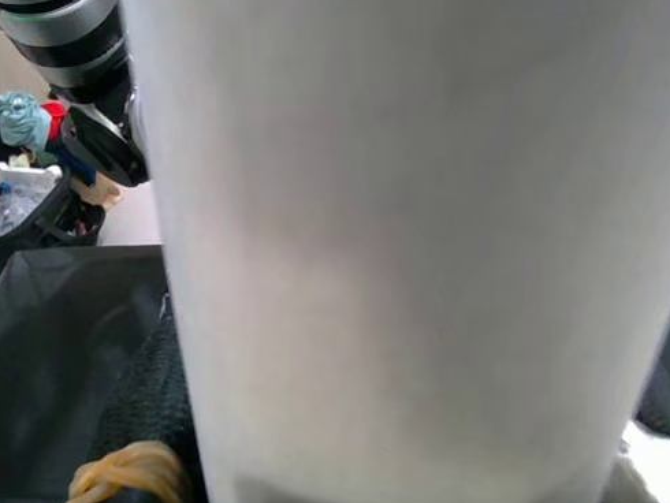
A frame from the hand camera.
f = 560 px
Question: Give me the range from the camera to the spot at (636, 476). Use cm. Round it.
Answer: 7 centimeters

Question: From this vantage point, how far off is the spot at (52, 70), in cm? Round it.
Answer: 30 centimeters

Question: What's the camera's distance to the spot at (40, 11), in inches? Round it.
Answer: 11 inches

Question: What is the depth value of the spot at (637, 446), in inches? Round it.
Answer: 3 inches

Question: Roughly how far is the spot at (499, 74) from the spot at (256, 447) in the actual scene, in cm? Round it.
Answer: 4 centimeters

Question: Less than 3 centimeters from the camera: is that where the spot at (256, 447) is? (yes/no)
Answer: no

